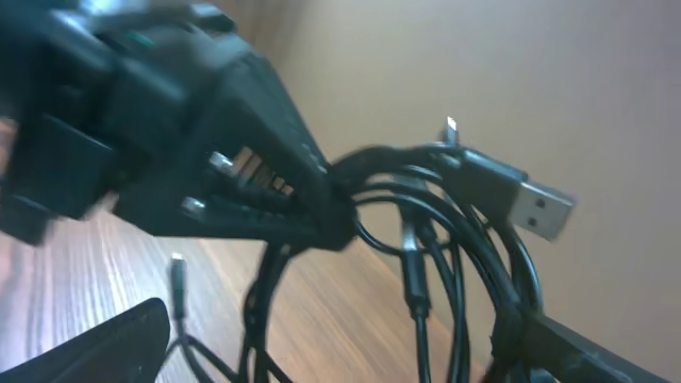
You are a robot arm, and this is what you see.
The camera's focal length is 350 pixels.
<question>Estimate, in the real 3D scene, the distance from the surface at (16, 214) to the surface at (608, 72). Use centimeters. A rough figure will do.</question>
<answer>69 cm</answer>
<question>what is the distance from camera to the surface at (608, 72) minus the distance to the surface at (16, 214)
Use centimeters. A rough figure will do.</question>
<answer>44 cm</answer>
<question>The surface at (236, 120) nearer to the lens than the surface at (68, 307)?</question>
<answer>yes</answer>
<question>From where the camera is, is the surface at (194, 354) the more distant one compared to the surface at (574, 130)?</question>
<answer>no</answer>
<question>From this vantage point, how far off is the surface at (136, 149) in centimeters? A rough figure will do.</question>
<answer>9 cm</answer>
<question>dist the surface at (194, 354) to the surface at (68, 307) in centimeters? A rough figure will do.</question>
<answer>16 cm</answer>
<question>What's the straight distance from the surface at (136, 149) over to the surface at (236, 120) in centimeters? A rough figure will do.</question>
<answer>3 cm</answer>
